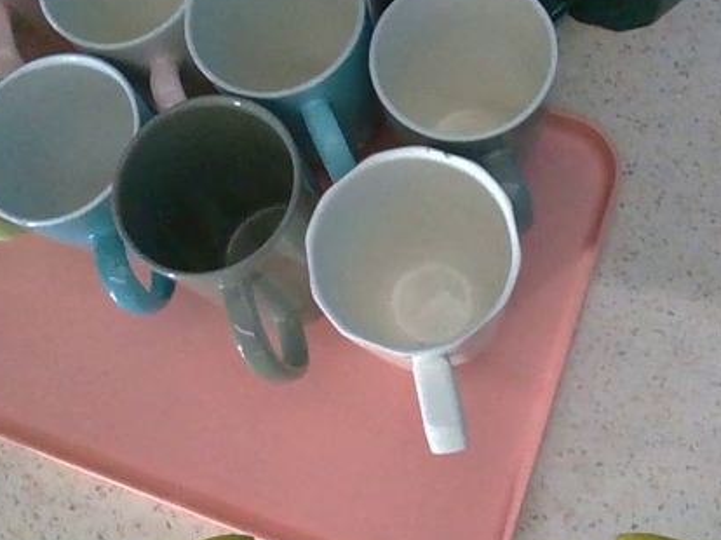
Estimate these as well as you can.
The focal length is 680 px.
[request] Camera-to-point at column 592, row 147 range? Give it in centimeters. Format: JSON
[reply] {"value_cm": 37.7}
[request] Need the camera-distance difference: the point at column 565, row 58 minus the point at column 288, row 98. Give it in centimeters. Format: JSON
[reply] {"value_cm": 9.6}
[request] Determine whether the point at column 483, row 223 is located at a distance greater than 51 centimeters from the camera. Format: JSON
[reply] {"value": false}
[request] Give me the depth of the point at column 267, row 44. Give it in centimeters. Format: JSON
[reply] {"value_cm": 34.1}
